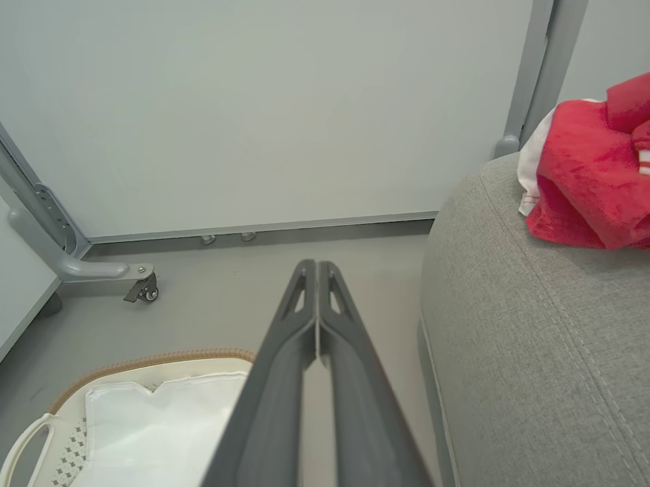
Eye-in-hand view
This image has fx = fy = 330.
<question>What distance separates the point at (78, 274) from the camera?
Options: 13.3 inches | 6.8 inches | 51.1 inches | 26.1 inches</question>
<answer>26.1 inches</answer>
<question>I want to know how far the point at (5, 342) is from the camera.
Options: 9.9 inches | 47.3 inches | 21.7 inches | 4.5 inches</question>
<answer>21.7 inches</answer>
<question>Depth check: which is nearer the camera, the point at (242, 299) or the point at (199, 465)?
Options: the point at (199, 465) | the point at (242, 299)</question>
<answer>the point at (199, 465)</answer>
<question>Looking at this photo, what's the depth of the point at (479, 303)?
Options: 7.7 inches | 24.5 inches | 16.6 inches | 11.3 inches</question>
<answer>11.3 inches</answer>
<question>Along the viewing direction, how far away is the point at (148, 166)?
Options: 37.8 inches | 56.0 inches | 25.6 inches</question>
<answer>25.6 inches</answer>
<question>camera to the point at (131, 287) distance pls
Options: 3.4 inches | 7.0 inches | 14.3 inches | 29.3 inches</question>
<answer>29.3 inches</answer>
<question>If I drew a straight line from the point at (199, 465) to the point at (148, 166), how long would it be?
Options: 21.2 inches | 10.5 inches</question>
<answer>21.2 inches</answer>
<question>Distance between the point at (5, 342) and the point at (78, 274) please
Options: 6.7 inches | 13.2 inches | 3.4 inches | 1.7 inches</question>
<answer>6.7 inches</answer>
